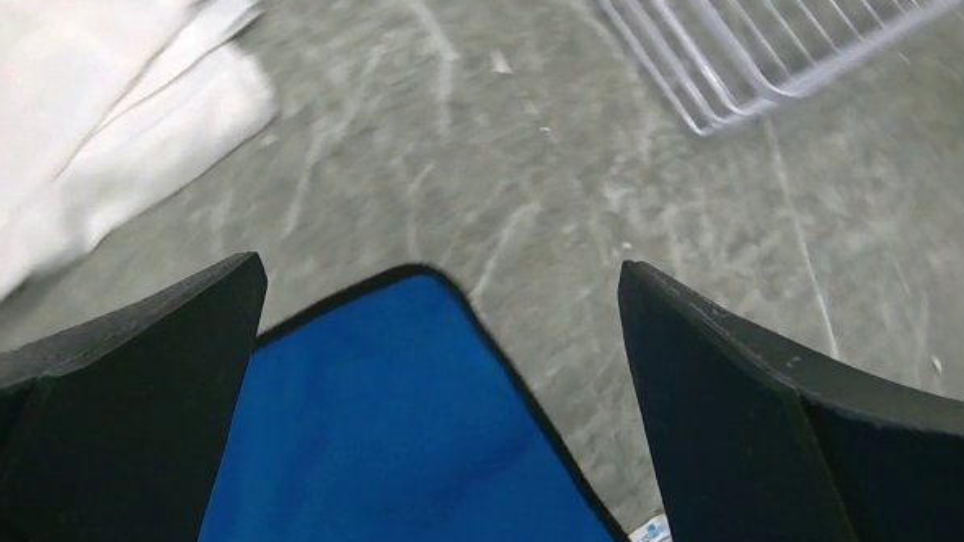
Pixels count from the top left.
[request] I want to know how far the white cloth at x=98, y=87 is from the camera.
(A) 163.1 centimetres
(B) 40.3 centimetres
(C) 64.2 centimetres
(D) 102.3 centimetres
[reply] B
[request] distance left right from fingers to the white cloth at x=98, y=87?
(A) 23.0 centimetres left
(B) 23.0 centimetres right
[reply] A
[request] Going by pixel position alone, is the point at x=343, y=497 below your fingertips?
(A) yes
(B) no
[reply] A
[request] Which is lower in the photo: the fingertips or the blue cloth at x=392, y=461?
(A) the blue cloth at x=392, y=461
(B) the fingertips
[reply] A
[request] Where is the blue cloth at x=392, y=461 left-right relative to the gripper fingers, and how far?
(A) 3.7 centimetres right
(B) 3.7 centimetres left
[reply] B
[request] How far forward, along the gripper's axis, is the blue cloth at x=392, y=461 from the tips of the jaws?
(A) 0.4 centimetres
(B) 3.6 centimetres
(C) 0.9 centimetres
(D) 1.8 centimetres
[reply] B
